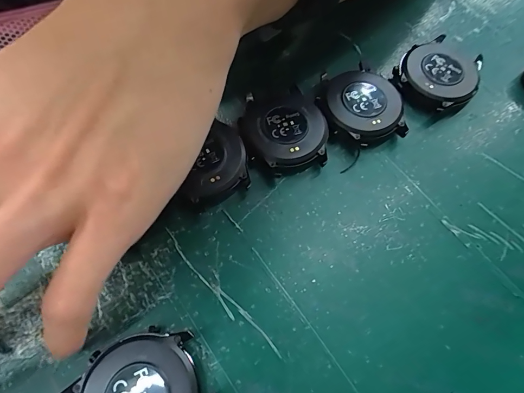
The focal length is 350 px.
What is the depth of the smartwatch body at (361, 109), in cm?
19.1
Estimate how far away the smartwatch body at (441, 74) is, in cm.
20.1
